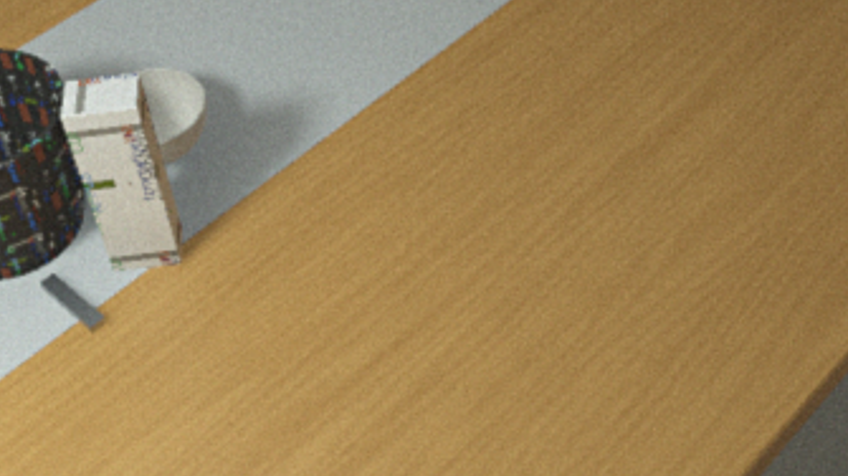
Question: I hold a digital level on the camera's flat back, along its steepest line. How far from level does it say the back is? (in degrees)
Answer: 42

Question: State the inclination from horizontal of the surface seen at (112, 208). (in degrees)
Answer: 90

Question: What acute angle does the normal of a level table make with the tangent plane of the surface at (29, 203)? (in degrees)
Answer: 4

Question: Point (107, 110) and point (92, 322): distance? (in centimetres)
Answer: 16.2

